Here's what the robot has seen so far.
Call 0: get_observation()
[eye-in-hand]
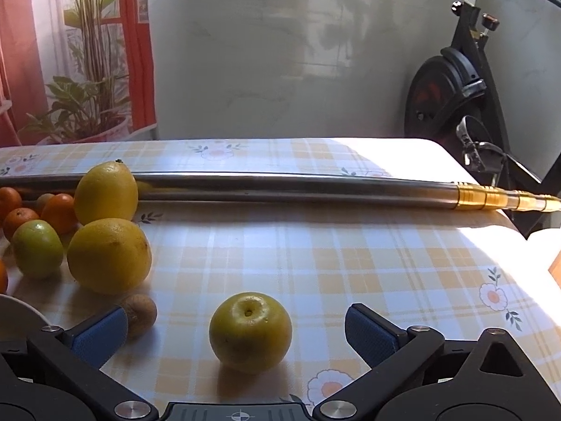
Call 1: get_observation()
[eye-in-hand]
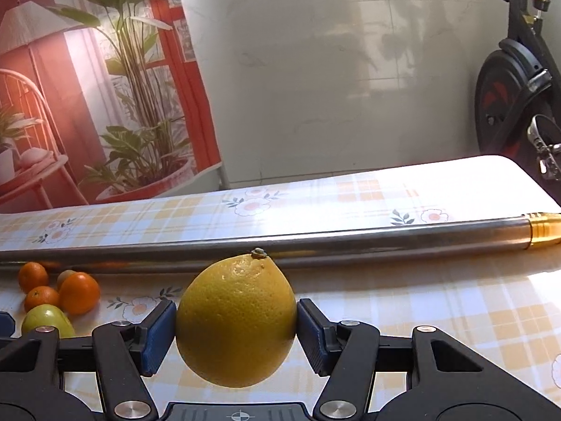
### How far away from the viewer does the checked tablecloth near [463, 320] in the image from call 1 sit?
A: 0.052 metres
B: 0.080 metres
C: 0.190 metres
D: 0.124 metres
C

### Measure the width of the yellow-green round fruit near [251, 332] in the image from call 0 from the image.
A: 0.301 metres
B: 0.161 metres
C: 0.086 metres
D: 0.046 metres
D

